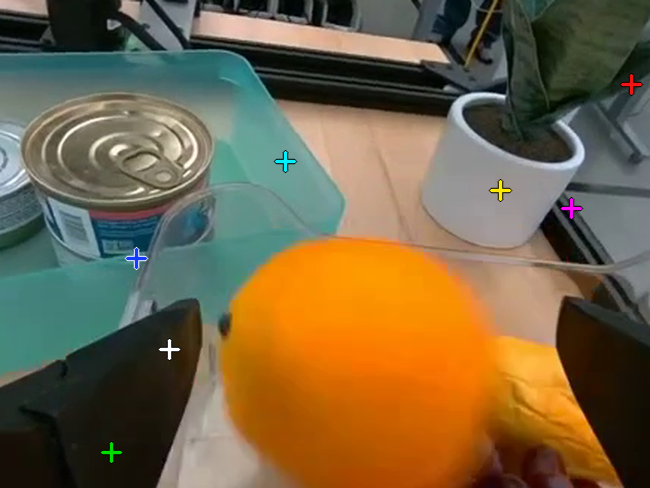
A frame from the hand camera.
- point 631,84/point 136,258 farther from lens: point 631,84
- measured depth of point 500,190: 12in
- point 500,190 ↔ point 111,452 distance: 11in
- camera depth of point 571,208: 14in
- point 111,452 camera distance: 3in
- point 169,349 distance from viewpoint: 4in
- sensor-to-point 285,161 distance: 12in
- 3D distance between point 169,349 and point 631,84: 12in
